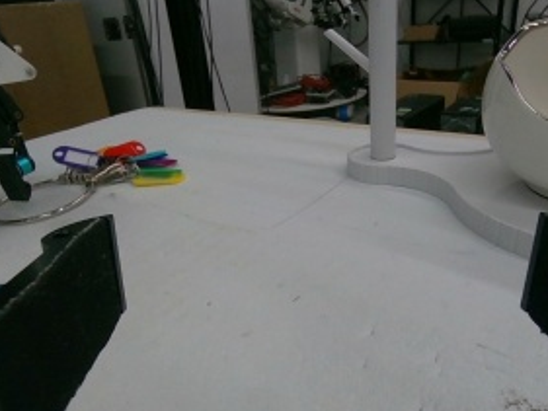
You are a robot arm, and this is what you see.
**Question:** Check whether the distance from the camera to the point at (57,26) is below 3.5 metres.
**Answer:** yes

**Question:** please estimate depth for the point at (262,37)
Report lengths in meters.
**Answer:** 2.97

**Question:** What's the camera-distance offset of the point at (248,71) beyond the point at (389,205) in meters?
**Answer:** 2.47

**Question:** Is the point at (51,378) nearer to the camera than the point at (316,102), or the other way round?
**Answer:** point at (51,378)

